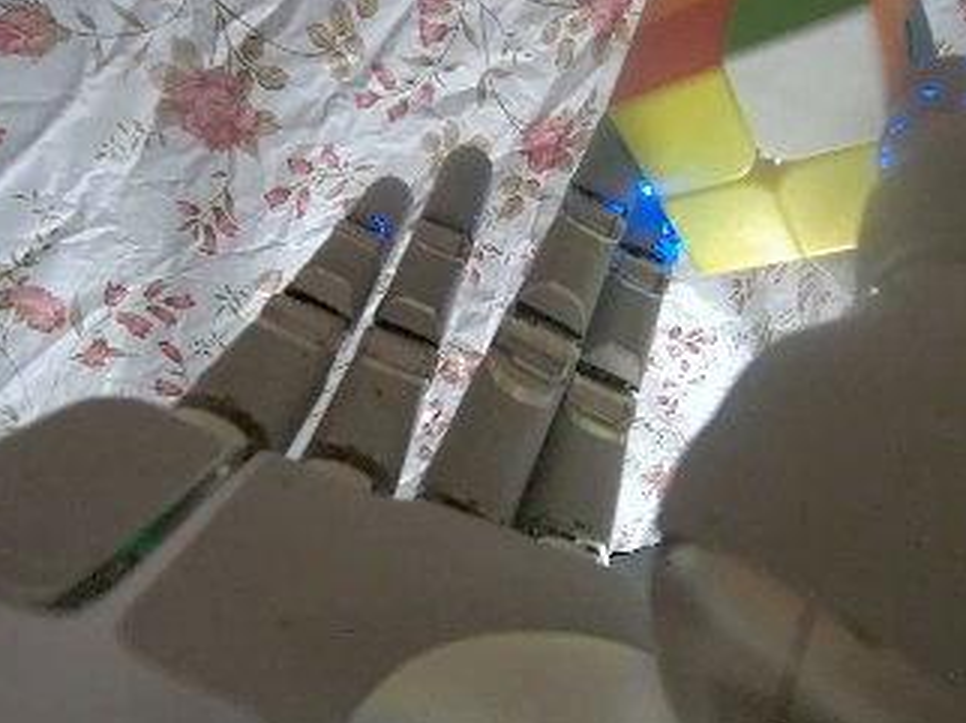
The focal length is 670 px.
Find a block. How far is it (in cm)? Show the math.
Pixel: (727, 217)
Edge pixels: (685, 240), (781, 214)
Apparent span = √((781 − 685)² + (240 − 214)²) = 99 px
Real span ≈ 2.0 cm
Depth = focal length × real span / apparent span = 670 × 2.0 / 99 = 13.5 cm
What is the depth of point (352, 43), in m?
0.51
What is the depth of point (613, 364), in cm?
13.7
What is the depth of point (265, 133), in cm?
51.5
